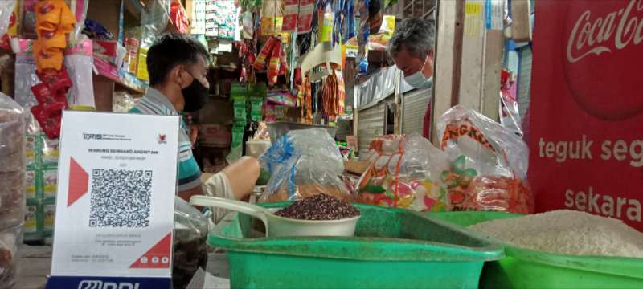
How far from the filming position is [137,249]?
0.63 meters

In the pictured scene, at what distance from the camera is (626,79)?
96 centimetres

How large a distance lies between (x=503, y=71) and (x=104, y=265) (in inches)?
101

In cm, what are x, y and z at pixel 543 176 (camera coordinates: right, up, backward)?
(70, -10, -124)

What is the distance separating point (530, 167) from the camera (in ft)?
4.34

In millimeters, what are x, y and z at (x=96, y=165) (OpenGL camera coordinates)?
(-355, -34, -621)

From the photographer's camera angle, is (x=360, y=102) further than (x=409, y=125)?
Yes

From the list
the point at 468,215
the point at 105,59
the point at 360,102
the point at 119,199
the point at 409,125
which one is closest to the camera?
the point at 119,199

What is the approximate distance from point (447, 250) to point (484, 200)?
2.37 ft

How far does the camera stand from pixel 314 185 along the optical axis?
1.36 meters

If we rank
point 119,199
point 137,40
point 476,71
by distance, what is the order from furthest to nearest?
point 137,40 → point 476,71 → point 119,199

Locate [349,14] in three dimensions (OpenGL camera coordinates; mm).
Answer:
(171, 801, -2426)

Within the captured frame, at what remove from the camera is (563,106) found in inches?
46.3

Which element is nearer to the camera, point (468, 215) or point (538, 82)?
point (468, 215)

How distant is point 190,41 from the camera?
2.56m

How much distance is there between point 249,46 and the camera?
4828 millimetres

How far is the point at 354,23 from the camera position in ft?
8.05

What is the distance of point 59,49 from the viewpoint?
1487mm

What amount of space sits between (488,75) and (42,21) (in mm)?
1717

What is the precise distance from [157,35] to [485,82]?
2376 mm

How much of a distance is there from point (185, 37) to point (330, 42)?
3.15 ft

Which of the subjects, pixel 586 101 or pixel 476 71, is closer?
pixel 586 101

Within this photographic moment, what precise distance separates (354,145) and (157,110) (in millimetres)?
4337
